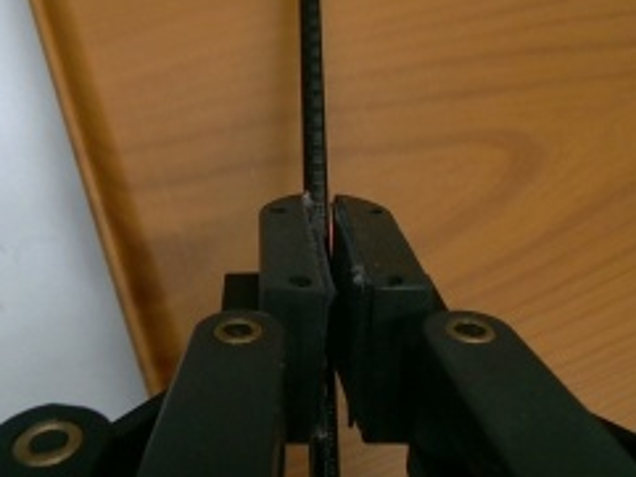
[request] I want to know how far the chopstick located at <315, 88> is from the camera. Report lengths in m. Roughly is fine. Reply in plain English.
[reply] Roughly 0.13 m from the viewpoint.
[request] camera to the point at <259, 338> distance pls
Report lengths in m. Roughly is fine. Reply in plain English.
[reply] Maybe 0.07 m.
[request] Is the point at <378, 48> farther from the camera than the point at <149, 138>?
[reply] yes
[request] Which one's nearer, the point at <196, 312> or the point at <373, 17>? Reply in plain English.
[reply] It's the point at <196, 312>.
